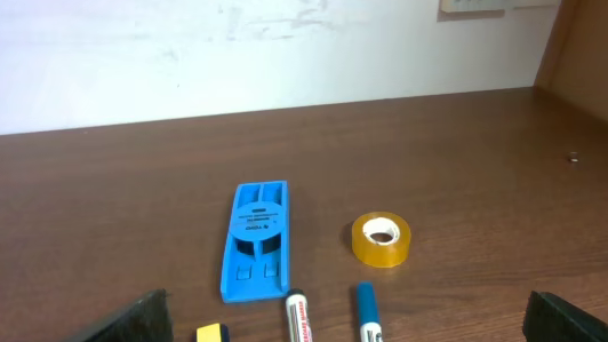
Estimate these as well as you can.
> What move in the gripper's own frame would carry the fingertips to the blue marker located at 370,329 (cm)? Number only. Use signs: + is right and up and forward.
(1.3, -13.8, 12.0)
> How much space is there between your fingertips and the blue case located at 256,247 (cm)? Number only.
23.8
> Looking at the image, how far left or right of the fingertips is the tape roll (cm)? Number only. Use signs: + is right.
2.7
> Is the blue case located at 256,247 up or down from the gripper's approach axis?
down
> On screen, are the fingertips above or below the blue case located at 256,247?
below
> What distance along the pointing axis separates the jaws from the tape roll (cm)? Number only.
23.2
